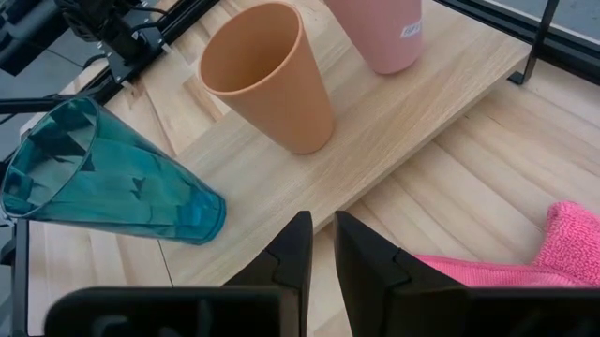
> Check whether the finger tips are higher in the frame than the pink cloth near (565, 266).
yes
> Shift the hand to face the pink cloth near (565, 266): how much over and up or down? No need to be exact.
right 18 centimetres, down 8 centimetres
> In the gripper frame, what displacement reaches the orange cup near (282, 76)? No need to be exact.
left 2 centimetres, up 4 centimetres, forward 12 centimetres
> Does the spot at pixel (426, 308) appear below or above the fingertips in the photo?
below
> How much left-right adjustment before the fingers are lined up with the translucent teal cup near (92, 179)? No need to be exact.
left 14 centimetres
